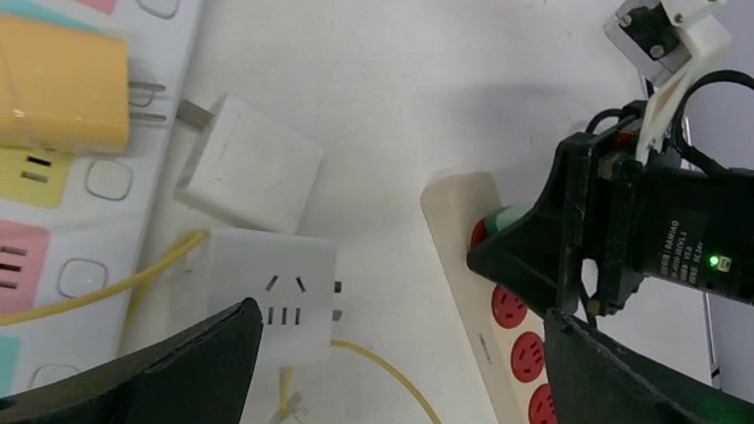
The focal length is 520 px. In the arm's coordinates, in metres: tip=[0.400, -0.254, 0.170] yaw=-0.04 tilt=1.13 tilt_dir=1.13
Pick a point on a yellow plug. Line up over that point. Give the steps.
Yellow plug: pixel (66, 83)
Where the gripper would land: (266, 312)
Gap right in the image: about -0.077 m
Gap up in the image: about 0.079 m
Image right, in the arm's axes = (cos(yaw), sin(yaw)) = (cos(-0.04), sin(-0.04)) = (0.999, -0.040)
Image up, in the arm's axes = (-sin(yaw), cos(yaw)) = (0.040, 0.999)
Move = gap right * image right + gap up * image up = -0.077 * (0.999, -0.040) + 0.079 * (0.040, 0.999) = (-0.074, 0.082) m
New position = tip + move = (0.400, -0.254) + (-0.074, 0.082) = (0.326, -0.172) m
Length of the move = sqrt((-0.074)^2 + 0.082^2) = 0.110 m
Already lined up (within 0.02 m)? 0.110 >= 0.02, so no
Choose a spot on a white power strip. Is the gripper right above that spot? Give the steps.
White power strip: pixel (503, 332)
Where the gripper would land: (266, 312)
Gap right in the image: about 0.187 m
Gap up in the image: about -0.014 m
Image right, in the arm's axes = (cos(yaw), sin(yaw)) = (cos(-0.04), sin(-0.04)) = (0.999, -0.040)
Image up, in the arm's axes = (-sin(yaw), cos(yaw)) = (0.040, 0.999)
Move = gap right * image right + gap up * image up = 0.187 * (0.999, -0.040) + (-0.014) * (0.040, 0.999) = (0.186, -0.021) m
New position = tip + move = (0.400, -0.254) + (0.186, -0.021) = (0.586, -0.275) m
Length of the move = sqrt(0.186^2 + (-0.021)^2) = 0.187 m
Lined up (within 0.02 m)? 0.187 >= 0.02, so no
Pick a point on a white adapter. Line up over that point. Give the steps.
White adapter: pixel (251, 169)
Where the gripper would land: (266, 312)
Gap right in the image: about 0.000 m
Gap up in the image: about 0.067 m
Image right, in the arm's axes = (cos(yaw), sin(yaw)) = (cos(-0.04), sin(-0.04)) = (0.999, -0.040)
Image up, in the arm's axes = (-sin(yaw), cos(yaw)) = (0.040, 0.999)
Move = gap right * image right + gap up * image up = 0.000 * (0.999, -0.040) + 0.067 * (0.040, 0.999) = (0.003, 0.067) m
New position = tip + move = (0.400, -0.254) + (0.003, 0.067) = (0.403, -0.187) m
Length of the move = sqrt(0.003^2 + 0.067^2) = 0.067 m
Already lined up (within 0.02 m)? 0.067 >= 0.02, so no
